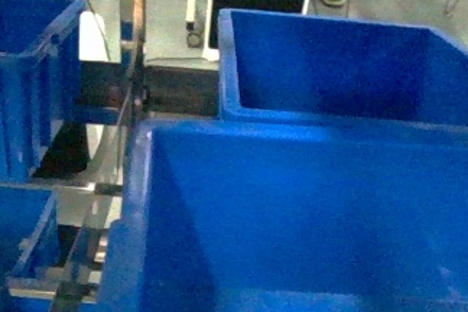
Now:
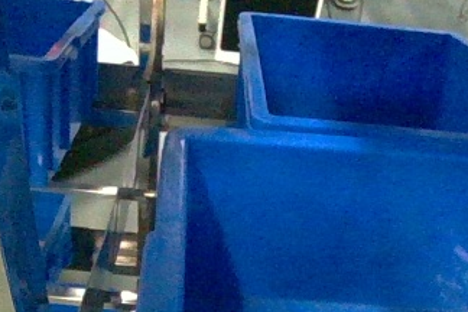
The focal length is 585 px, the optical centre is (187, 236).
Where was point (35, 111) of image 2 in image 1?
[14, 108]
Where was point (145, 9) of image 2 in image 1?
[126, 7]
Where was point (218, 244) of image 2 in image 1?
[192, 235]
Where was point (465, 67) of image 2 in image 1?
[443, 60]
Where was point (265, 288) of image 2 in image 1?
[239, 278]
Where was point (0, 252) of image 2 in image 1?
out of view
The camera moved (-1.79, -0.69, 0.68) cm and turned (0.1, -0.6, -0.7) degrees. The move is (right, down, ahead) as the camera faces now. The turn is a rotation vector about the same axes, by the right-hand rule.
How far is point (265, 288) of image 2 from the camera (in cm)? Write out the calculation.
Same point in image 1: (239, 278)
Lens distortion: small
Without the rotation = (239, 278) rotated by (-0.1, 0.6, 0.7) degrees = (245, 280)
Disparity in x = 245 - 265 = -20 px
Pixels from centre = 245 - 187 = 58 px
Depth = (focal length * move right - pixels from centre * move ahead) / disparity = (585 * (-1.79) - 58 * 0.68) / (-20) = (-1047.15 - 39.44) / (-20) = -1086.59 / (-20) = 54.3 cm
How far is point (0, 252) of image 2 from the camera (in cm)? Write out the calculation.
Same point in image 1: out of view, so can't triangulate
Depth by eye ≈ 20.1 cm
